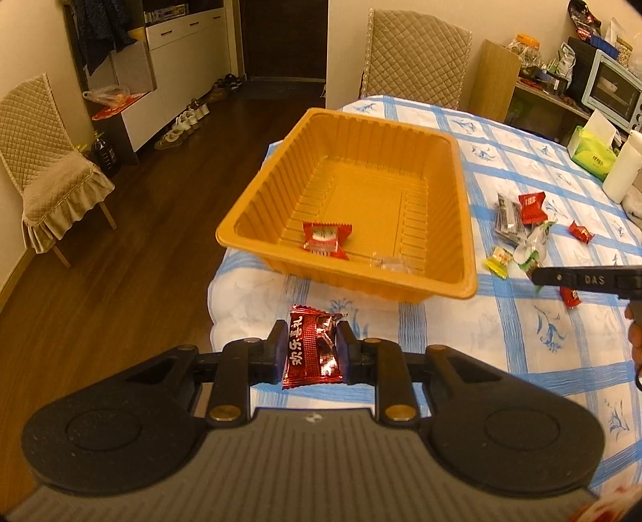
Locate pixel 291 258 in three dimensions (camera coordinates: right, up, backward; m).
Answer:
(-0.016, -0.003, -0.225)

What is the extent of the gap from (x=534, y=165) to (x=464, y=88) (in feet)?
3.26

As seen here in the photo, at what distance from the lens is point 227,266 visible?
32.1 cm

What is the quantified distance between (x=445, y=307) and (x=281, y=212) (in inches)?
7.84

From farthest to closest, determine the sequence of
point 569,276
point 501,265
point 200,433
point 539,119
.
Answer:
1. point 539,119
2. point 501,265
3. point 569,276
4. point 200,433

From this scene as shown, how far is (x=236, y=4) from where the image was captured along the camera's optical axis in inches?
83.09

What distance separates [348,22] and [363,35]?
95 mm

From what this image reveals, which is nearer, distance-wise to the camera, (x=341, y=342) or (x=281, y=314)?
(x=341, y=342)

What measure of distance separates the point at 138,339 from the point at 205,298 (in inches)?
13.07

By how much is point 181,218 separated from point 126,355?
2.473ft

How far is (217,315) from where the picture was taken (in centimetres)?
29.0

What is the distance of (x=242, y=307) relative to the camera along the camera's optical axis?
27.2cm

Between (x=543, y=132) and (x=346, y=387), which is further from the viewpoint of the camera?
(x=543, y=132)

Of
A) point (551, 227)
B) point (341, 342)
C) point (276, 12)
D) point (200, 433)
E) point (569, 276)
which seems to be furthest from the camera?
point (276, 12)

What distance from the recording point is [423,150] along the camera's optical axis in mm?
384

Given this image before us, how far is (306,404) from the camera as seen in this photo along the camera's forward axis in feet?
0.71

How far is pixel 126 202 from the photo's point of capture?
5.001 feet

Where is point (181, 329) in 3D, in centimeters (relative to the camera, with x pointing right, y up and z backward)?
(-50.5, -28.9, -104.5)

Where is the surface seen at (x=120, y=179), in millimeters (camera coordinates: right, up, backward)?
(-1307, 503, -1677)

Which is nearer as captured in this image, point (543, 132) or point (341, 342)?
point (341, 342)

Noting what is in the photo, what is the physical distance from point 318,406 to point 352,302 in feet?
0.33

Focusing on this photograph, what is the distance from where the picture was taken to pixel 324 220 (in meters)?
0.34

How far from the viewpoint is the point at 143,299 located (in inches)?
44.05
